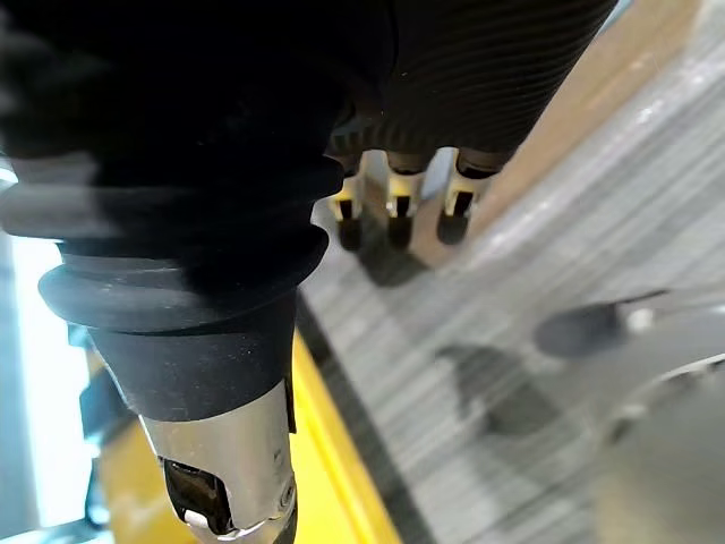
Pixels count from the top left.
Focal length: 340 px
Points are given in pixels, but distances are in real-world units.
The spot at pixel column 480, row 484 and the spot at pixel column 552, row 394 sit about 17.5cm from each other.
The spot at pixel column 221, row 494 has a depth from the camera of 9.9cm.
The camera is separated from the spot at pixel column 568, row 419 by 48.7cm.
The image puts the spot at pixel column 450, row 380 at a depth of 56.3cm.
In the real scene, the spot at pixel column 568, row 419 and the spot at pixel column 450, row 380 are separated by 16.9cm, point to point.
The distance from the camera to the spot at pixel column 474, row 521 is 51.6cm.
